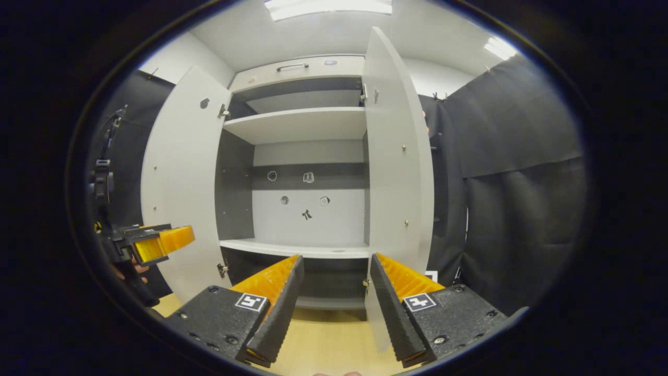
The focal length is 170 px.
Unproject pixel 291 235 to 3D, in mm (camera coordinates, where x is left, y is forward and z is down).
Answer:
(182, 660, 204)

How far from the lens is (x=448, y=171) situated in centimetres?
79.7

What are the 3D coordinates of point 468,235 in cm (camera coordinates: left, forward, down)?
(-80.6, 73.9, 29.8)

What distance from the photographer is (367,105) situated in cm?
35.2

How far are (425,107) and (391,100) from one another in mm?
963

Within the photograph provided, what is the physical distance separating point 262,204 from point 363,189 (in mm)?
425

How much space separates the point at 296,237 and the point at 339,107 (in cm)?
56.3

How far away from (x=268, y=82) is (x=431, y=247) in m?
1.145

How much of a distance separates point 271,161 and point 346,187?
0.336 meters

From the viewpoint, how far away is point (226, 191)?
0.470 metres

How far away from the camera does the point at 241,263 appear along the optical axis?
1.501ft

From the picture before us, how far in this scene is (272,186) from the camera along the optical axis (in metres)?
0.660

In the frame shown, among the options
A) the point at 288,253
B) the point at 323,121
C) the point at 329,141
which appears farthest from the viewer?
the point at 329,141

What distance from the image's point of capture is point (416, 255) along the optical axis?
129mm

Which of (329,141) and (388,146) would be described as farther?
(329,141)

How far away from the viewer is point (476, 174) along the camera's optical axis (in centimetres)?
68.3

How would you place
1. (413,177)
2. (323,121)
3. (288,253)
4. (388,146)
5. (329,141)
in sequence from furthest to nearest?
1. (329,141)
2. (323,121)
3. (288,253)
4. (388,146)
5. (413,177)

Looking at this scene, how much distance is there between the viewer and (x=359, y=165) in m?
0.638

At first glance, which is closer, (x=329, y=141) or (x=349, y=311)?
(x=349, y=311)

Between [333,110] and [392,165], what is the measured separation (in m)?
0.275

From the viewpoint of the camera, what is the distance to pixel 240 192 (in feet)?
1.851

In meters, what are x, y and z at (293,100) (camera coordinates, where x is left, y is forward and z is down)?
(0.149, 0.503, -0.374)

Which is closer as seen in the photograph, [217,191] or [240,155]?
[217,191]
